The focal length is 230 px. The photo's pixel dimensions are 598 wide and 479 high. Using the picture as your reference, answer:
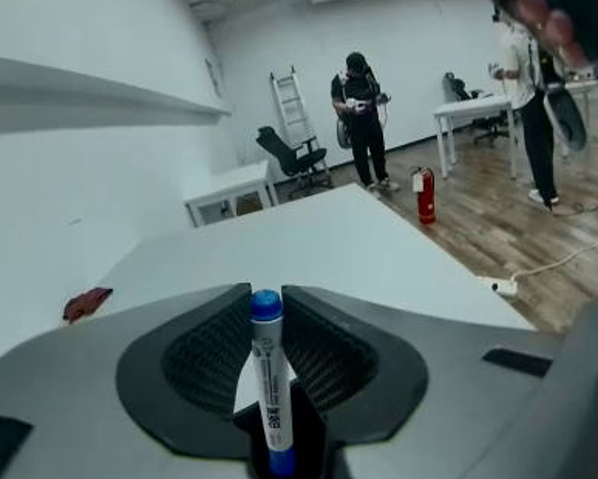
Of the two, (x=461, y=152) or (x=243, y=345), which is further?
(x=461, y=152)

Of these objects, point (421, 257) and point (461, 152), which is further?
point (461, 152)

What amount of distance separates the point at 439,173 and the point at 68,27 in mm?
3363

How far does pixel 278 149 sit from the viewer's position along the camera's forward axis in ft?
9.978

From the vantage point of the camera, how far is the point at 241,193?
4.944ft

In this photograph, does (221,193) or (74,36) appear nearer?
(74,36)

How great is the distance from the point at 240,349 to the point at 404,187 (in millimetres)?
2842

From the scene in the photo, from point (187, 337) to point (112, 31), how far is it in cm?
123.5

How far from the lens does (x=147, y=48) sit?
0.825 meters

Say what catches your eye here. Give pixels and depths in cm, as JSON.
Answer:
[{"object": "marker", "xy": [268, 377], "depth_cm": 12.6}]

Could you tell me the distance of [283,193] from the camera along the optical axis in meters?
3.697

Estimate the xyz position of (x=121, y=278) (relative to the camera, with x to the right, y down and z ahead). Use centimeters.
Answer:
(-57.5, 16.3, 65.9)

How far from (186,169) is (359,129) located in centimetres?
188.4

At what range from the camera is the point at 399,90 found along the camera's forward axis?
345.6 centimetres

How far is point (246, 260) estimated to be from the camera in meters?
0.626

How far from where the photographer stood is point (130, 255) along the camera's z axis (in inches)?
32.02

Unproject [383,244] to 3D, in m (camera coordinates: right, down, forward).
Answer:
(0.190, 0.016, 0.531)

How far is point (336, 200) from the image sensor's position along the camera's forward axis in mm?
826
